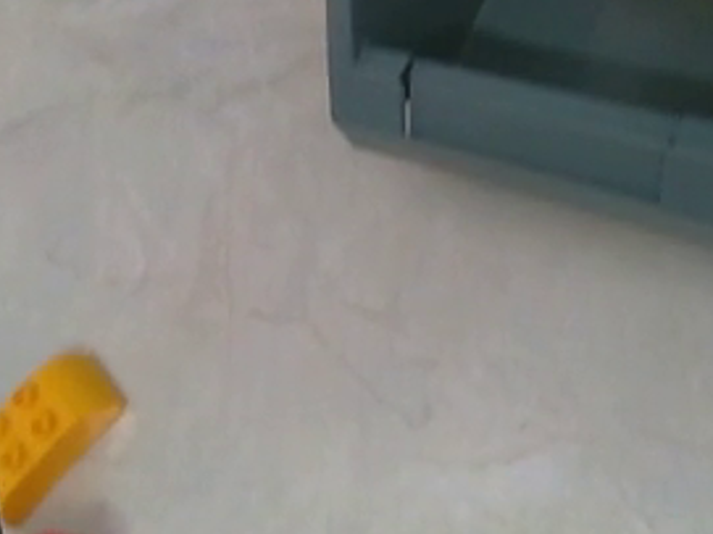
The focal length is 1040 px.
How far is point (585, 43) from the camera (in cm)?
39.3
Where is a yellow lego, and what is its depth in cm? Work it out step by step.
Position in the image: (43, 430)
Edges: (8, 398), (75, 462)
Size in pixels = √((75 − 8)² + (462 − 398)²) = 93 px
Physical size ≈ 3.5 cm
Depth = focal length × physical size ÷ size in pixels = 1040 × 3.5 ÷ 93 = 39.1 cm
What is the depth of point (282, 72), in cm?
45.0
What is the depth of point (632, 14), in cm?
39.1
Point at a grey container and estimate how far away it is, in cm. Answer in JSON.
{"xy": [556, 119], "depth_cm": 31.8}
